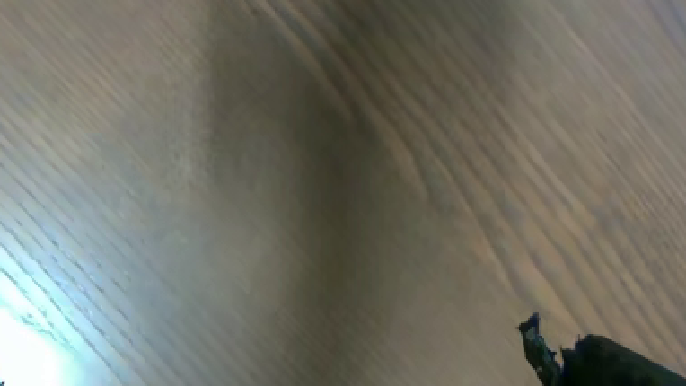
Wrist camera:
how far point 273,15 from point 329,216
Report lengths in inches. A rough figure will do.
About 4 in
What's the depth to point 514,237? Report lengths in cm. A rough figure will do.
About 35 cm
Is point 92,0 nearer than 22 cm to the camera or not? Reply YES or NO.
NO
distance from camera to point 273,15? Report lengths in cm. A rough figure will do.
About 30 cm
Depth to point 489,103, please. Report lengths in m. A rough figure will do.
About 0.35 m
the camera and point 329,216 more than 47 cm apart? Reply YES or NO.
NO
